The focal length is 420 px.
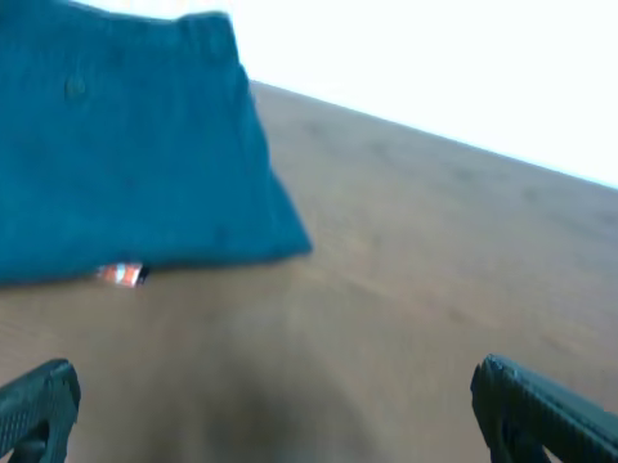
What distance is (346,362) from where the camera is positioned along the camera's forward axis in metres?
0.292

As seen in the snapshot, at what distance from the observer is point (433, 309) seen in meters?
0.353

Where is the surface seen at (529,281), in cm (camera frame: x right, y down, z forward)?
(21.0, 4.7, 41.5)

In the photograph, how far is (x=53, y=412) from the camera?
0.272 feet

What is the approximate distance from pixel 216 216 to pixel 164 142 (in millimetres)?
72

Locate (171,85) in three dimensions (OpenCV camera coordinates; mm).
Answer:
(-116, -123, 344)

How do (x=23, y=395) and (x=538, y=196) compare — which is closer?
(x=23, y=395)

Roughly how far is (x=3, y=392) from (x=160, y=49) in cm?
34.5

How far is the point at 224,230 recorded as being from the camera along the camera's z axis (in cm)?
30.3

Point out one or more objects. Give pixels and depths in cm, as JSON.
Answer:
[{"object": "shorts", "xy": [107, 154], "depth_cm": 28.0}, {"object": "small tag", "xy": [121, 273], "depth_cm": 28.3}]

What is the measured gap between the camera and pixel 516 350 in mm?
343

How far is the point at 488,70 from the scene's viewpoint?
557 mm

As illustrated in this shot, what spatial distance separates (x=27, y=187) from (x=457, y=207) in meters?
0.413

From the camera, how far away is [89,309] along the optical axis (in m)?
0.265

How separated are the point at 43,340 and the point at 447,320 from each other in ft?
0.963

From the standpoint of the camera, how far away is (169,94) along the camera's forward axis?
1.107ft

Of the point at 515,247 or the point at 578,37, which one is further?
the point at 578,37
